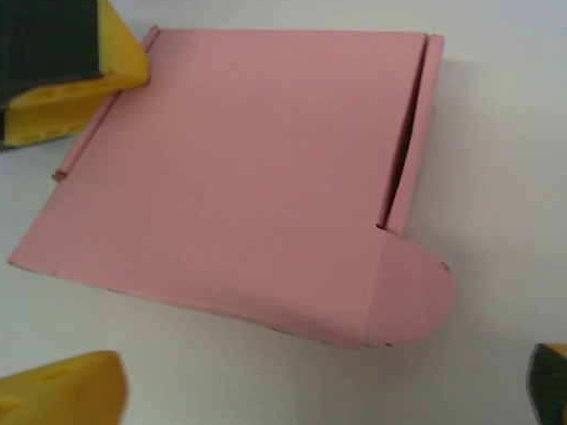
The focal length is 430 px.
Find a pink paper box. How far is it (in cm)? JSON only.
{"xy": [239, 187], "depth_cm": 15.6}
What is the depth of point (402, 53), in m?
0.172
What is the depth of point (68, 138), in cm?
25.1
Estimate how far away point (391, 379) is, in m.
0.158
